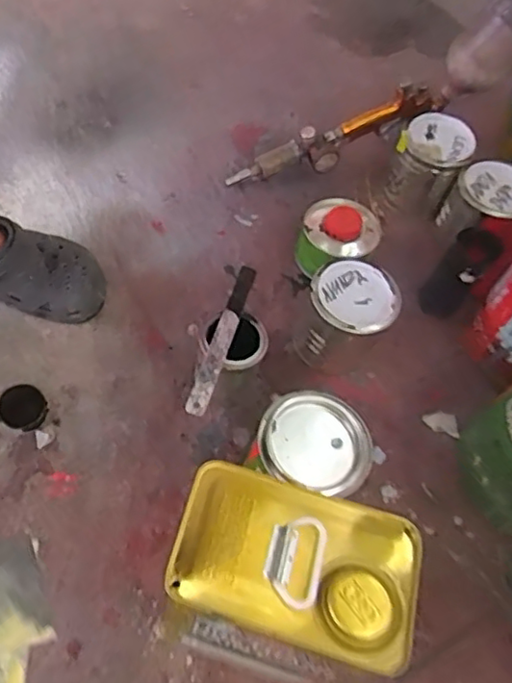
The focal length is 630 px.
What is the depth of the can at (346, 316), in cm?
77.8
